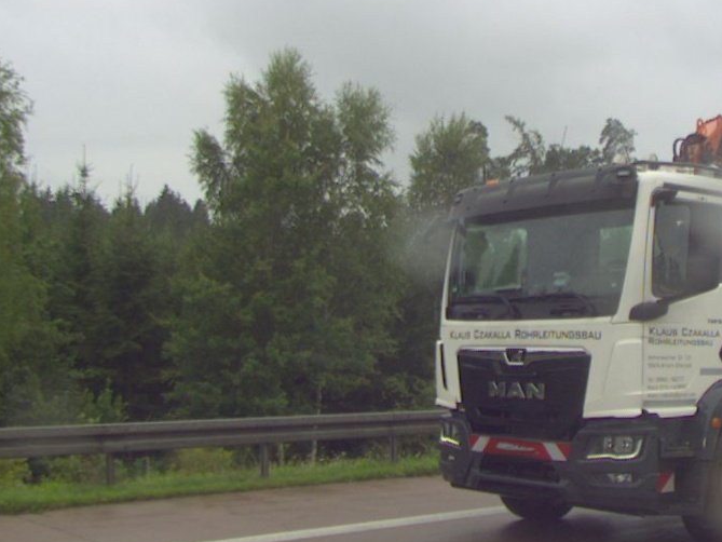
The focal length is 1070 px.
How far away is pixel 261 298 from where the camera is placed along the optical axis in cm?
2965

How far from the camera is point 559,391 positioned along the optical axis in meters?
8.46

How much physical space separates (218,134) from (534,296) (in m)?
26.1

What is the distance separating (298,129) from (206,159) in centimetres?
303

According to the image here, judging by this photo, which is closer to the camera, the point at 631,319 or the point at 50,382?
the point at 631,319

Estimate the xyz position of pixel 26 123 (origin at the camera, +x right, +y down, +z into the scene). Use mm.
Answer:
(-7750, -3264, 25710)

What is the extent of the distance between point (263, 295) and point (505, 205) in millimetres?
20572

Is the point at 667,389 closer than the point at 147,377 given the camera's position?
Yes

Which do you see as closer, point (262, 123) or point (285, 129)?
point (262, 123)

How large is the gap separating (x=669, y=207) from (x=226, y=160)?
25.3 m

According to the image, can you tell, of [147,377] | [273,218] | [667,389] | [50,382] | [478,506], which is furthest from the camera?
[147,377]

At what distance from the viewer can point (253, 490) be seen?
11.9 meters

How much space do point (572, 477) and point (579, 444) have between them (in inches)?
10.2

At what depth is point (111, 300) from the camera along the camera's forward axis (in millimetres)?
35740

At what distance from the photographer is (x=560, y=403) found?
8356 mm

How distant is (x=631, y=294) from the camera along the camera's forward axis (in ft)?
26.2

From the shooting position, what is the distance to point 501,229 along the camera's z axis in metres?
9.51

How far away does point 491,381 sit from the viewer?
9.15 m

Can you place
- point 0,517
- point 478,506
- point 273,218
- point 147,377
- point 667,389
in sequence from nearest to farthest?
point 667,389 → point 478,506 → point 0,517 → point 273,218 → point 147,377

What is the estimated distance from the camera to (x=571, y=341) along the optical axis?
8.45m

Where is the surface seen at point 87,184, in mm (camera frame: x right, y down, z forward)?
(-9835, -2969, 39666)

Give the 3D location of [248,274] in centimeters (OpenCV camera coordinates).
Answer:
(-308, 11, 3015)

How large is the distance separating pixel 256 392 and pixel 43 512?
59.9 ft
